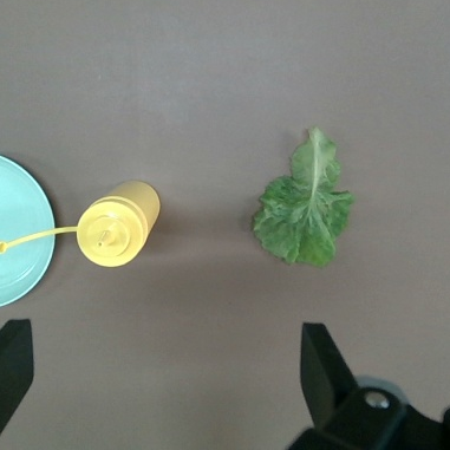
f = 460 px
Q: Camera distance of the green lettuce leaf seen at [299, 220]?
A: 22.2 inches.
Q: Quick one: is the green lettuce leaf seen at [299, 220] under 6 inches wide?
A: Yes.
